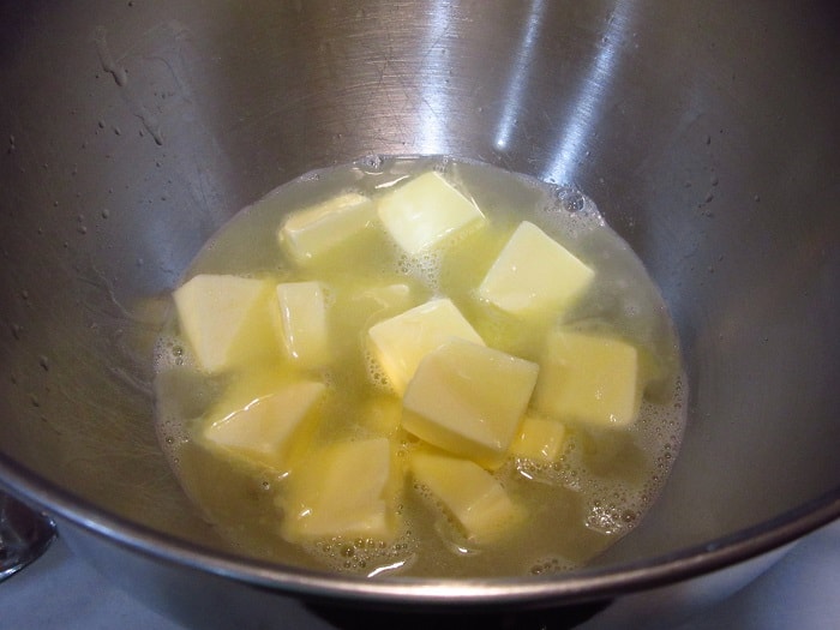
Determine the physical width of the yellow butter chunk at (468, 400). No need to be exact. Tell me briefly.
31mm
